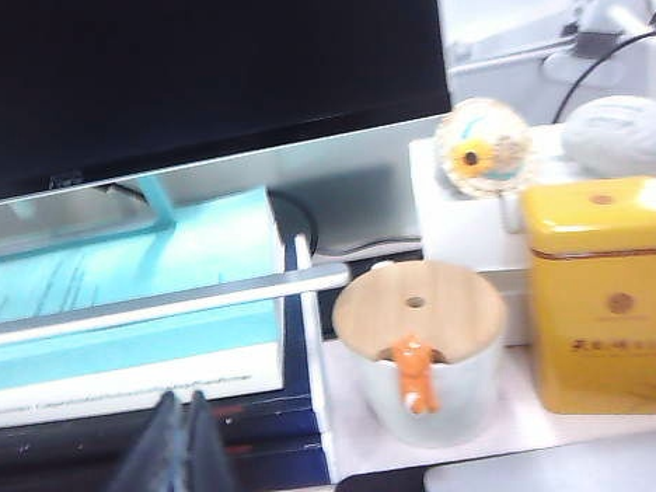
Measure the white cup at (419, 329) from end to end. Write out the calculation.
Physical size ≈ 11.4 cm
Opposite edges: (419, 261), (419, 445)
Size in pixels = 445 − 261 = 184 px
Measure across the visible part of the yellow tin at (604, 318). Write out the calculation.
Physical size ≈ 14.3 cm
Opposite edges: (604, 180), (604, 414)
Size in pixels = 414 − 180 = 234 px
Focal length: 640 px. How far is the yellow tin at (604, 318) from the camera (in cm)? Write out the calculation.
Distance = focal length × physical size / size in pixels = 640 × 14.3 / 234 = 39.1 cm
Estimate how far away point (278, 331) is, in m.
0.407
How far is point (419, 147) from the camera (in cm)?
51.3
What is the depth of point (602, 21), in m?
0.540
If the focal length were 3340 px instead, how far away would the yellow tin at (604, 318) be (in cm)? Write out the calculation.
Distance = focal length × physical size / size in pixels = 3340 × 14.3 / 234 = 204.1 cm
